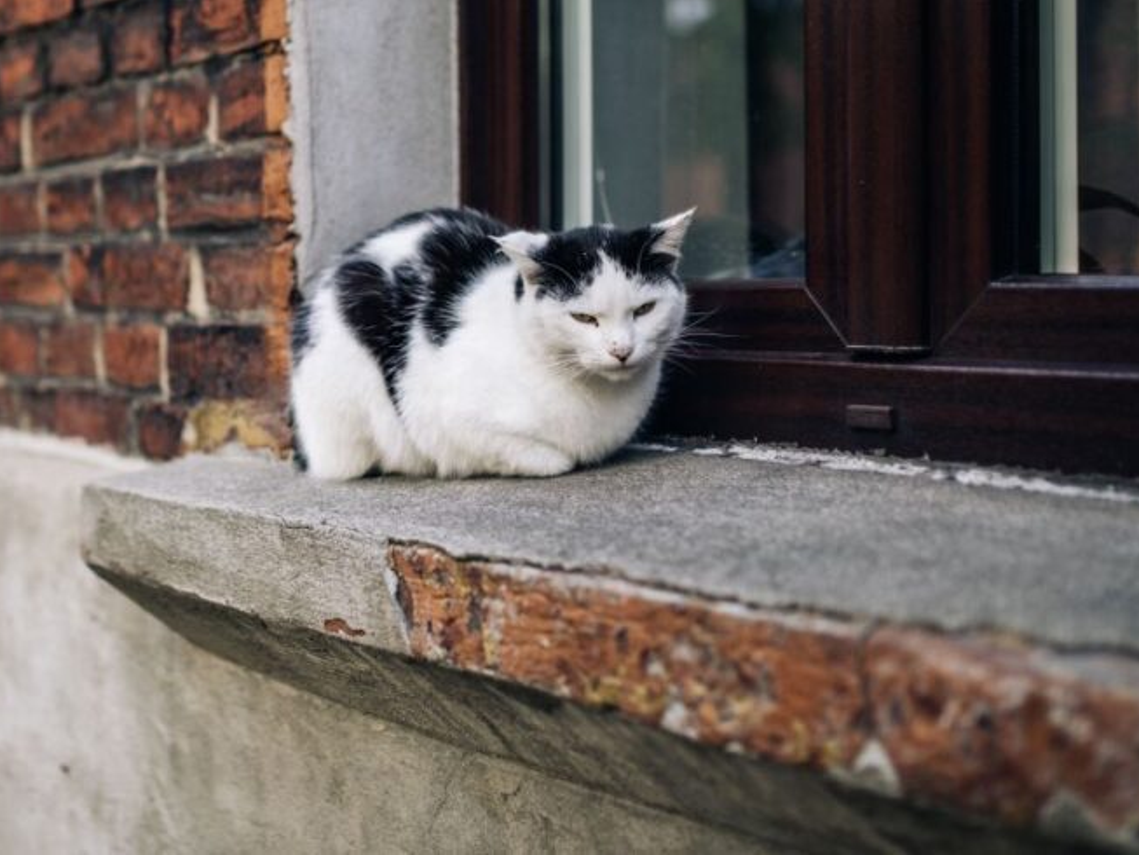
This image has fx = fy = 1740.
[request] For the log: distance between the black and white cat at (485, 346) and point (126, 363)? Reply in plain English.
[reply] It comes to 0.50 metres.
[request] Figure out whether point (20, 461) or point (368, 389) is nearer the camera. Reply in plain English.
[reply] Point (368, 389) is the nearer one.
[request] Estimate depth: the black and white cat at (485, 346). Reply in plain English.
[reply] 1.55 metres, roughly.
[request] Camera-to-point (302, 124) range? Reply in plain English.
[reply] I'd say 1.67 metres.
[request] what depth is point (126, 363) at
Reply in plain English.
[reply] It's about 1.88 metres away.
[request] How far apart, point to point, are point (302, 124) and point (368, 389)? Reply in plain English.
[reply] My estimate is 0.27 metres.
